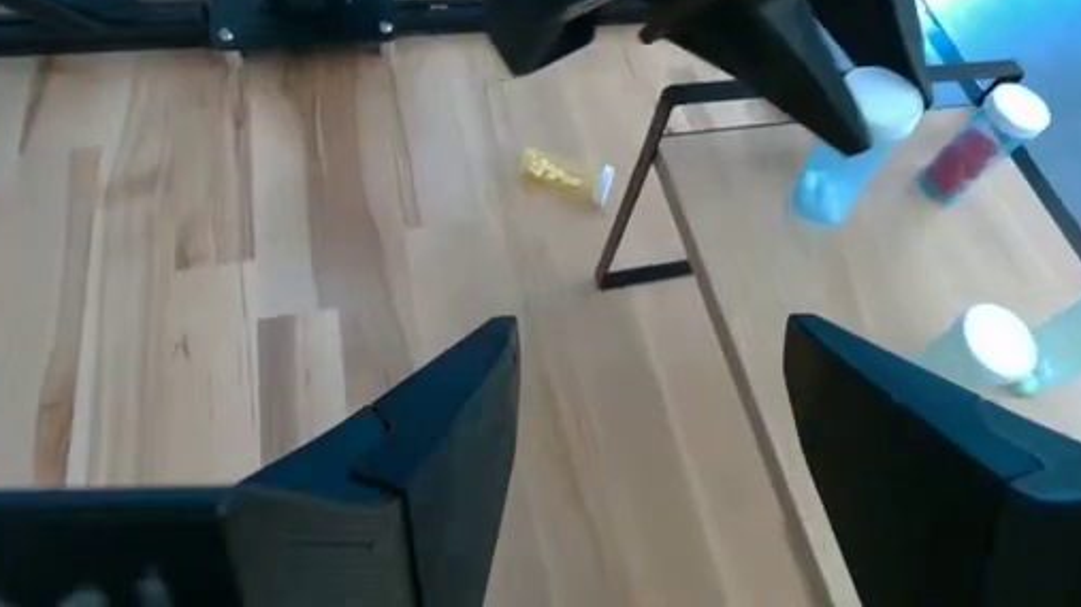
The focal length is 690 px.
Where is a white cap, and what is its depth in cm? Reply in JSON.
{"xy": [1018, 109], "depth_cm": 29.8}
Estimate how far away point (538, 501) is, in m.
0.373
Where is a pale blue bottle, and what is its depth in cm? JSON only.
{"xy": [832, 179], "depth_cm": 30.0}
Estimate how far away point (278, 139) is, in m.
0.459
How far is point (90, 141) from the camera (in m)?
0.431
